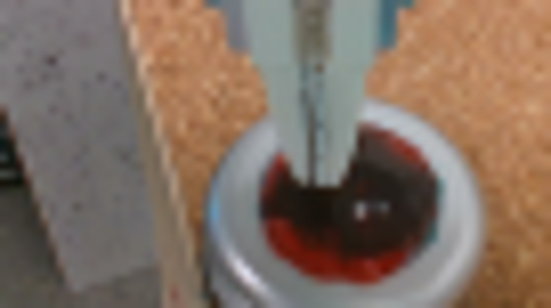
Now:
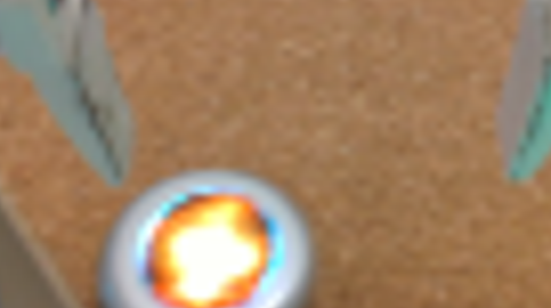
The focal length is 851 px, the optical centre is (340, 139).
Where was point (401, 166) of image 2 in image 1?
out of view
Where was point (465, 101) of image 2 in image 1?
out of view
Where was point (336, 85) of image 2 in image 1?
out of view
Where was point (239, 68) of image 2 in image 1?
[451, 3]
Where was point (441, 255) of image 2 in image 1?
out of view
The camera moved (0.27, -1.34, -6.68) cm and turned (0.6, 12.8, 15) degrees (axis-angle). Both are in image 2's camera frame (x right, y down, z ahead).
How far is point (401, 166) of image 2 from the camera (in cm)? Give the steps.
Same point in image 1: out of view, so can't triangulate
Estimated depth ≈ 33.8 cm
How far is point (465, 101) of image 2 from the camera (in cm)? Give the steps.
Same point in image 1: out of view, so can't triangulate
Estimated depth ≈ 36.3 cm
